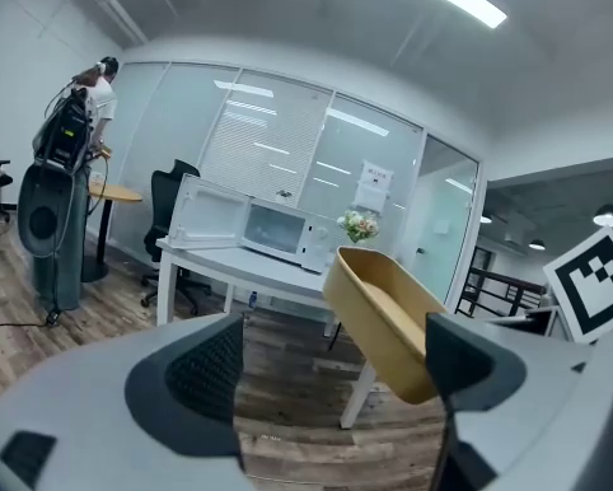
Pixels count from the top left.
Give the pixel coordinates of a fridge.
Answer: Not in the image
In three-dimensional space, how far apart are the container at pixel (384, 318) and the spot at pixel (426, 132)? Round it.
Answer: 2.4 metres
